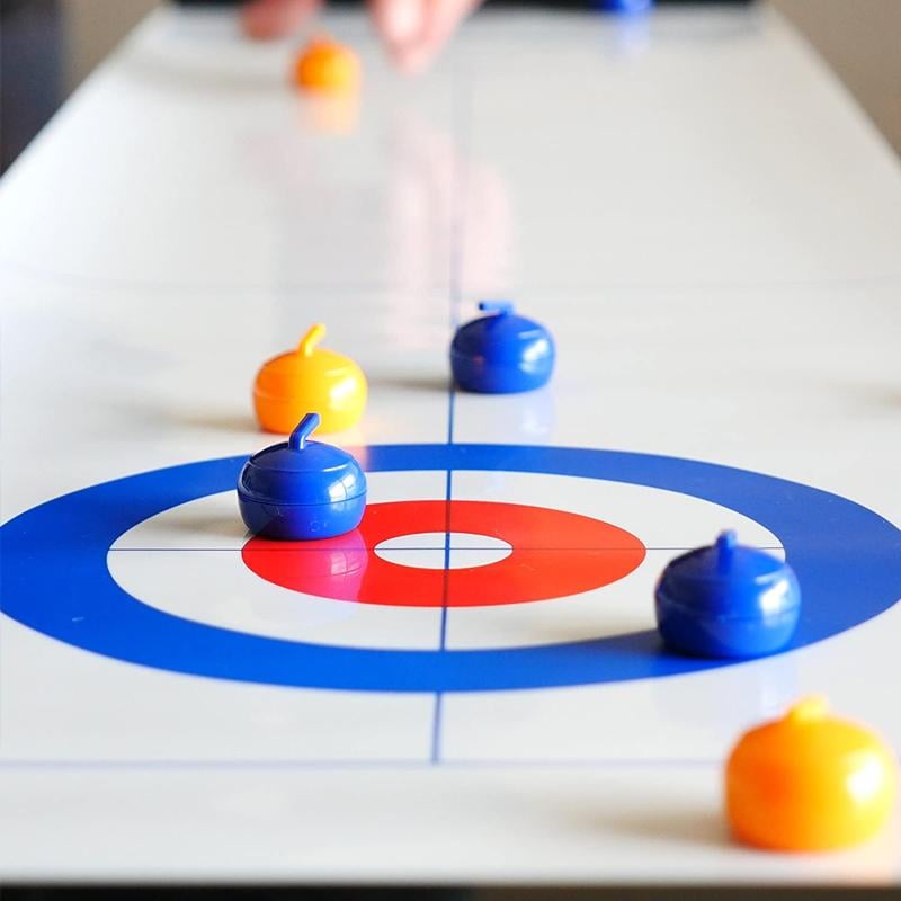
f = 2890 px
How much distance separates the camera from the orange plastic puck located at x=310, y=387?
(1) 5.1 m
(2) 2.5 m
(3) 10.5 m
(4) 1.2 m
4
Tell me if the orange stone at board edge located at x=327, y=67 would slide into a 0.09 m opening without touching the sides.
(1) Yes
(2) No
1
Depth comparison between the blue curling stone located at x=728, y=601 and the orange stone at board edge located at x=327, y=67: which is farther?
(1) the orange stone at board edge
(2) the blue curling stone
1
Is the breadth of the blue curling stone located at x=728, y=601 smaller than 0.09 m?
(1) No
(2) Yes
2
